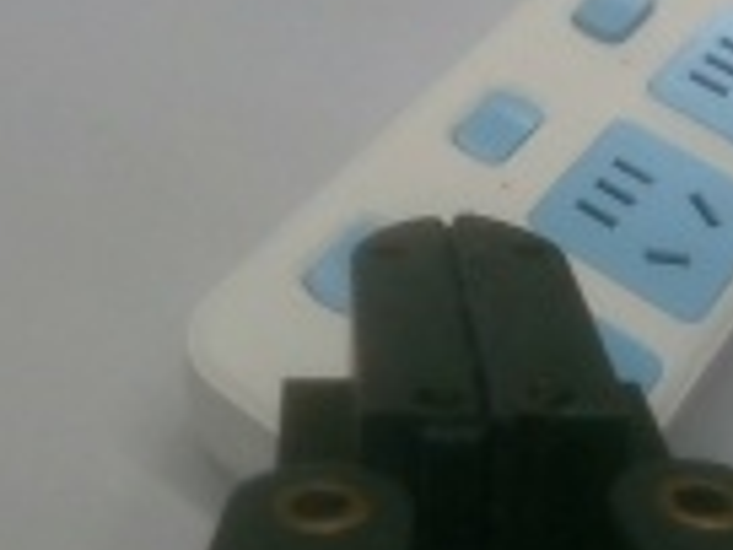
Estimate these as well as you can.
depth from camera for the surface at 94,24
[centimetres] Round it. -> Maybe 26 cm.
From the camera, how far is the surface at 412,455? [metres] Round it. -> It's roughly 0.08 m from the lens.
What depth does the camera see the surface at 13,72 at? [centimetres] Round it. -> It's about 25 cm away.
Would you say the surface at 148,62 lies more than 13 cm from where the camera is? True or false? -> true
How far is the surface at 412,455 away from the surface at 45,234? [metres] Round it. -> It's about 0.16 m.
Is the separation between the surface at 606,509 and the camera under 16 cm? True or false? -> true
